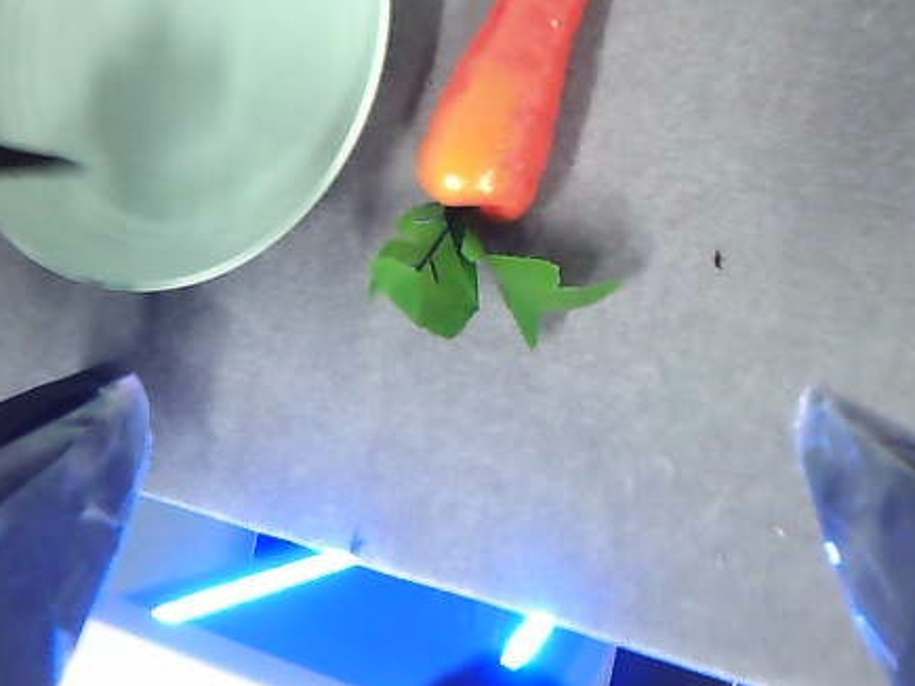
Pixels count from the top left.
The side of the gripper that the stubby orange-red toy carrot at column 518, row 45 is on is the right.
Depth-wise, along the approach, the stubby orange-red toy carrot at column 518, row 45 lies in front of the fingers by 19.5 centimetres.
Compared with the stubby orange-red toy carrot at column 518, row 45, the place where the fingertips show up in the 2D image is lower.
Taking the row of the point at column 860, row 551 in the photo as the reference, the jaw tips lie above it.
